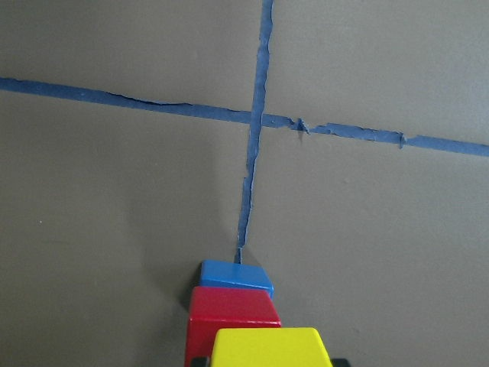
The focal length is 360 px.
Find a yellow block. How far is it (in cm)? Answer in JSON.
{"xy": [284, 347], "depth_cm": 15.1}
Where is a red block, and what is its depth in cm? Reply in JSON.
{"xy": [218, 309], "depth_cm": 20.3}
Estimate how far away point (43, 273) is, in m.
0.272
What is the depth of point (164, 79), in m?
0.277
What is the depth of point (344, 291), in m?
0.300
